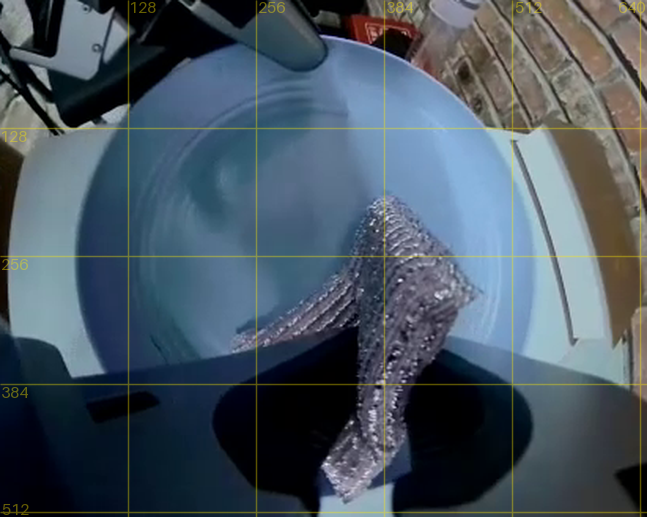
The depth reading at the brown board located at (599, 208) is 13 cm.
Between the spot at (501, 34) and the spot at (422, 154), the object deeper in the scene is the spot at (501, 34).
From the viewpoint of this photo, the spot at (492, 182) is 12 cm away.
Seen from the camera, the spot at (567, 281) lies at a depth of 15 cm.
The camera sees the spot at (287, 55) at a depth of 10 cm.
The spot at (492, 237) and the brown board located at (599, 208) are 15 cm apart.
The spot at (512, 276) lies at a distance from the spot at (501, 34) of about 47 cm.
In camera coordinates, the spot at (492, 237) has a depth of 12 cm.
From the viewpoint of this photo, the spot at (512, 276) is 12 cm away.
